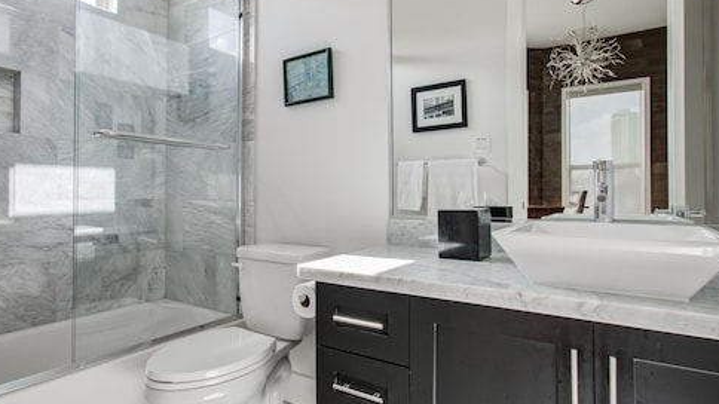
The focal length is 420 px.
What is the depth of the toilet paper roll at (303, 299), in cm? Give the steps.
Edge pixels: (303, 281), (304, 318)
Actual span ≈ 13.3 cm
Span in pixels = sqrt((304 - 303)^2 + (318 - 281)^2) = 37 px
Distance = focal length * actual span / span in pixels = 420 * 13.3 / 37 = 151.0 cm
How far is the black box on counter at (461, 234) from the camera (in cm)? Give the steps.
Edge pixels: (437, 234), (491, 234)
Actual span ≈ 18.0 cm
Span in pixels = 491 - 437 = 54 px
Distance = focal length * actual span / span in pixels = 420 * 18.0 / 54 = 140.0 cm
